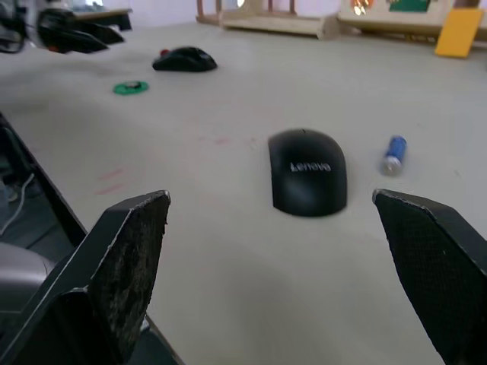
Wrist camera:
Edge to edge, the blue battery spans 1.4 centimeters.
